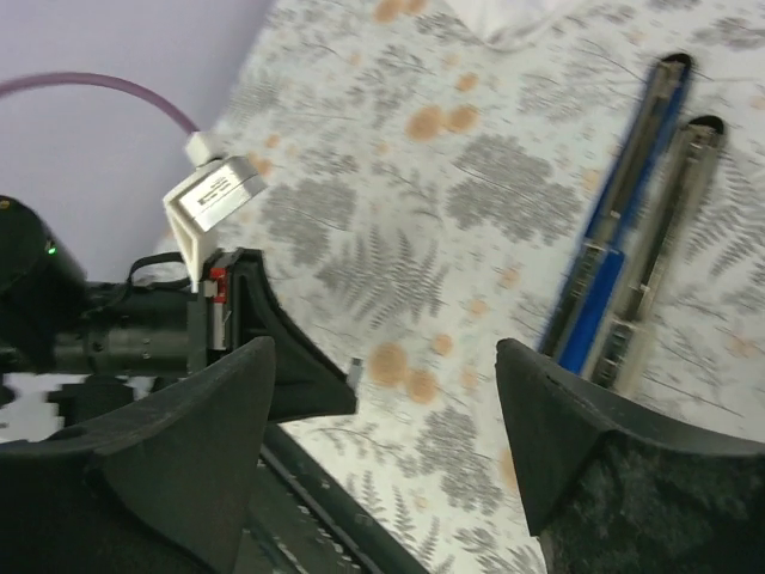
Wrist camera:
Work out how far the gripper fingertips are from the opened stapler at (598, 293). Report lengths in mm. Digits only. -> 217
